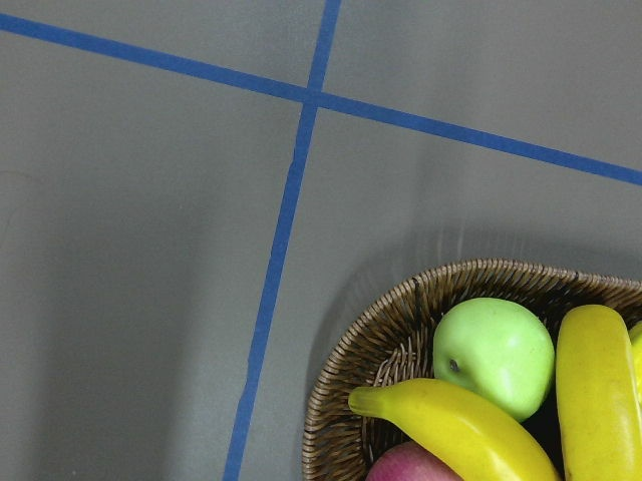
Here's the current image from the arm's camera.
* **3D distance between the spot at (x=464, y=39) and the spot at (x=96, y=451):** 36.9 cm.
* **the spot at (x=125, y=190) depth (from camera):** 29.6 cm.
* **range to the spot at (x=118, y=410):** 30.0 cm.
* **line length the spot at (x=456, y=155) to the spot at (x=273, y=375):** 19.6 cm.
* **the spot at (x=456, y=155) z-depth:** 32.0 cm.
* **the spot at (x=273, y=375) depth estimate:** 31.1 cm.
